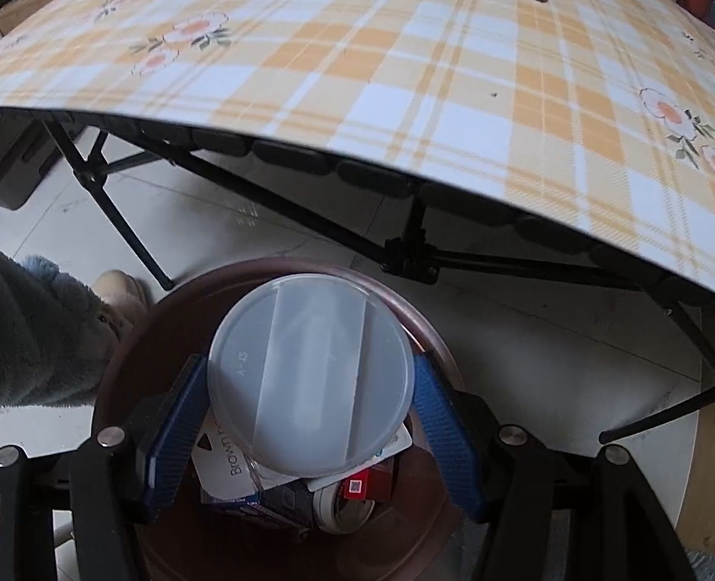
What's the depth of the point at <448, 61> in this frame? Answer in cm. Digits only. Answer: 14.0
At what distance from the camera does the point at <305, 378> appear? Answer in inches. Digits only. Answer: 4.4
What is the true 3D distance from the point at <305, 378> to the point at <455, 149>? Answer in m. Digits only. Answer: 0.085
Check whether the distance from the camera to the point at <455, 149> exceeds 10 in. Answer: no
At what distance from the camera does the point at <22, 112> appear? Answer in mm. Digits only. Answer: 155
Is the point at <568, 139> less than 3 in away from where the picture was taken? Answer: no
